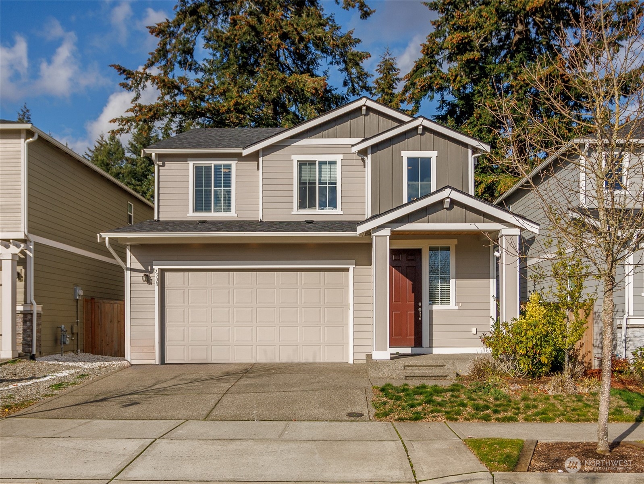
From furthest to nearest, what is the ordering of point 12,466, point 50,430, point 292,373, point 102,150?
point 102,150 → point 292,373 → point 50,430 → point 12,466

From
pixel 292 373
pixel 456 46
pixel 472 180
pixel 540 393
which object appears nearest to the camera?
pixel 540 393

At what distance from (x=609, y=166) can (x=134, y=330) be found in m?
10.4

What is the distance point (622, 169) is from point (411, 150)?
5.90m

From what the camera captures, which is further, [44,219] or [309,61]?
[309,61]

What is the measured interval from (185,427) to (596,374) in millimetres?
7990

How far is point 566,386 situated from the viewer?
9.42m

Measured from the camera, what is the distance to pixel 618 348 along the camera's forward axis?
12445 mm

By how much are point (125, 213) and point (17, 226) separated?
7.19 m

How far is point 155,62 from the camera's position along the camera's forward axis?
28.9 m

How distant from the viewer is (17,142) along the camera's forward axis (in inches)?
532

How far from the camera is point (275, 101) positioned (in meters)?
26.3

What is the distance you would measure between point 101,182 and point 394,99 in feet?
46.8

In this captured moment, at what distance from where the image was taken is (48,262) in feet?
46.8

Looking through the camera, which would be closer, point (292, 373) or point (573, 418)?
point (573, 418)

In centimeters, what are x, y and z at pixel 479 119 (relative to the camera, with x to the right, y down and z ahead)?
(680, -529, 2403)

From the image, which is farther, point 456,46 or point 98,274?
point 456,46

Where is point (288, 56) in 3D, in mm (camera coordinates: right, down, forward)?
(-1726, -9499, 28609)

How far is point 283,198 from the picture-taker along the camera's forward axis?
13.7 m

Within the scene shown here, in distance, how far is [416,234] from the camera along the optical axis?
487 inches

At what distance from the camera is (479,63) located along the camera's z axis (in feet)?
80.5

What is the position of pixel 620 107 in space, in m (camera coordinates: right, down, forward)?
(3.64, -1.65, 6.82)

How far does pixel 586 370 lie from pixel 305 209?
281 inches
